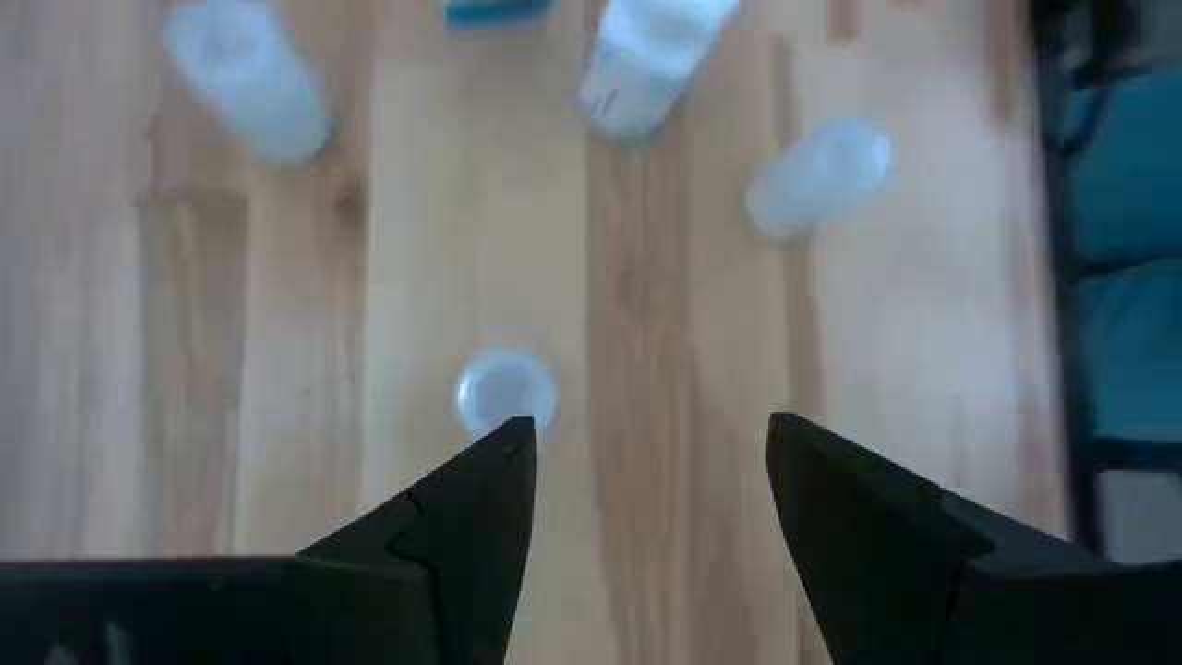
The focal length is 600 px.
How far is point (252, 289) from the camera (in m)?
0.226
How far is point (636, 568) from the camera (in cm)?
24.2
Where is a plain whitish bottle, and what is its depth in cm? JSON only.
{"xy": [241, 65], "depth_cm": 17.7}
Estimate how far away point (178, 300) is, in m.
0.221
